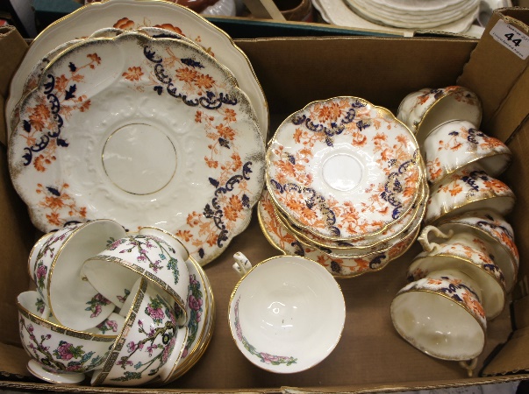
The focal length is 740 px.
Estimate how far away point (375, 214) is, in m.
0.615
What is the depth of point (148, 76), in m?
0.626
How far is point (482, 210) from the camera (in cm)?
62.5
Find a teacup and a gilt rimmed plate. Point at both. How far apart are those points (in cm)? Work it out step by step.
Teacup: pixel (285, 313), depth ≈ 62.7 cm
Gilt rimmed plate: pixel (140, 143), depth ≈ 64.2 cm
Offset in the image plane ≈ 19.1 cm
Depth offset = 64.2 − 62.7 = 1.5 cm
Distance = √(offset in the image plane² + depth offset²) = √(19.1² + 1.5²) = 19.2 cm
